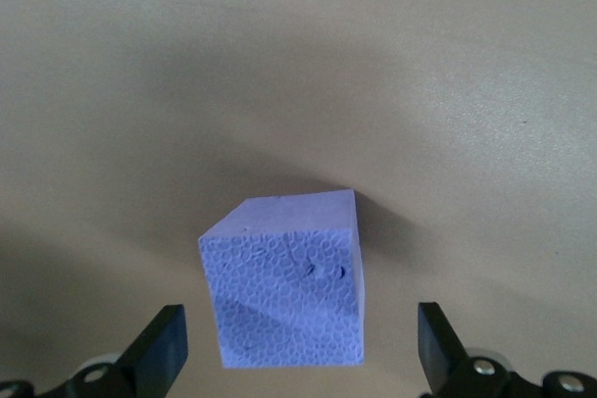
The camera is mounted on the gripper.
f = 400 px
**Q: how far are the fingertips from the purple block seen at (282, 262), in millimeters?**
28mm.

